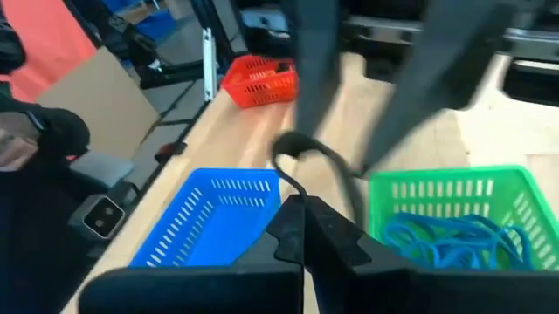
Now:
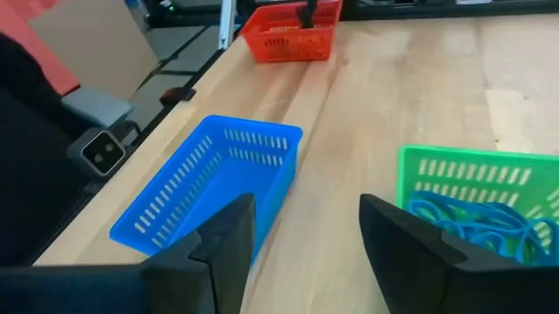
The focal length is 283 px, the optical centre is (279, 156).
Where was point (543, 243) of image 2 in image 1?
[518, 251]
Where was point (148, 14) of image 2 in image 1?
[139, 77]
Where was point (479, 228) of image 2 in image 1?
[455, 243]
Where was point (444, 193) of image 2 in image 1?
[421, 212]
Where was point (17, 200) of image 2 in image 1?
[25, 274]
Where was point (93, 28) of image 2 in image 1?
[94, 93]
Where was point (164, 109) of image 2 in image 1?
[159, 166]
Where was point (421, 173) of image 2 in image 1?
[395, 196]
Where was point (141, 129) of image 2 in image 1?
[140, 188]
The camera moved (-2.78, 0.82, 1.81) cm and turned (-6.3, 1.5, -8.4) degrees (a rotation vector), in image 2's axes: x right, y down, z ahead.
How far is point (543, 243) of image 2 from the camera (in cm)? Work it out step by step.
Match in image 1: (518, 251)
Lens distortion: small
Without the rotation = (518, 251) rotated by (6.3, -1.5, 8.4) degrees = (484, 247)
Parallax in x = 484 - 543 = -59 px
Pixels from centre = 484 - 279 = 205 px
Depth = (focal length · move right - pixels from centre · move ahead) / parallax = (283 · (-2.78) - 205 · 1.81) / (-59) = (-786.74 - 371.05) / (-59) = -1157.79 / (-59) = 19.6 cm
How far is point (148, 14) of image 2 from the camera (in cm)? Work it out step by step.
Match in image 1: (139, 77)
Lens distortion: small
Without the rotation = (139, 77) rotated by (6.3, -1.5, 8.4) degrees = (140, 19)
Parallax in x = 140 - 148 = -8 px, too small to triangulate
Depth ≈ 70.1 cm
